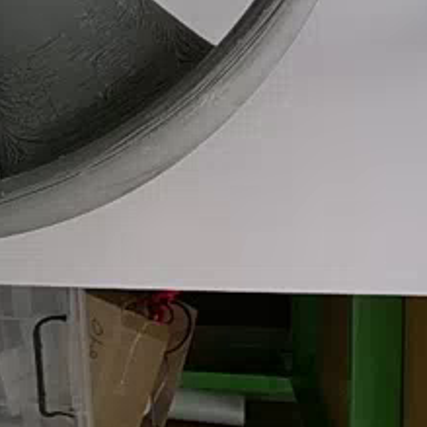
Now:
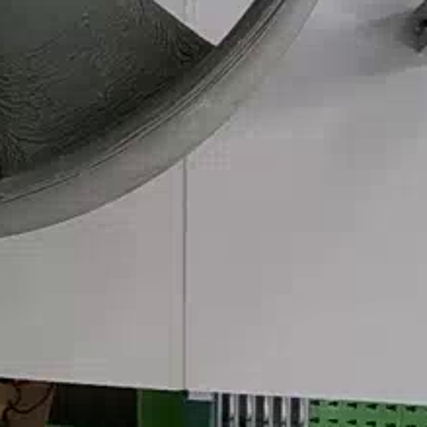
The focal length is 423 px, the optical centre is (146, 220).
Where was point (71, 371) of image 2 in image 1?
[352, 282]
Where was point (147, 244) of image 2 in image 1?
out of view
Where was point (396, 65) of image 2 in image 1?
out of view
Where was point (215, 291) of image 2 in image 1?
out of view
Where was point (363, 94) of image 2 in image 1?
out of view
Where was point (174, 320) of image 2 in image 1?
out of view
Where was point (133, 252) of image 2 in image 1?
[420, 168]
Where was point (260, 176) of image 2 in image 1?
out of view
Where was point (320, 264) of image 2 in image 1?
out of view
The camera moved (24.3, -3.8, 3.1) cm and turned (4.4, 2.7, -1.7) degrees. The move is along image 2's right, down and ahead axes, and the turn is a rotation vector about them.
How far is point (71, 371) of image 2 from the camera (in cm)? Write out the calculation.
Match in image 1: (352, 282)
Lens distortion: small
Without the rotation = (352, 282) rotated by (-4.4, -2.7, 1.7) degrees = (328, 320)
Shift in x = 328 - 71 = 257 px
Pixels from centre = 328 - 146 = 182 px
Depth = (focal length · move right - pixels from centre · move ahead) / shift = (423 · 24.3 - 182 · 3.1) / 257 = (10278.9 - 564.2) / 257 = 9714.7 / 257 = 37.8 cm
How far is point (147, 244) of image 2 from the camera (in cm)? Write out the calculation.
Match in image 1: out of view, so can't triangulate
Depth ≈ 36.0 cm
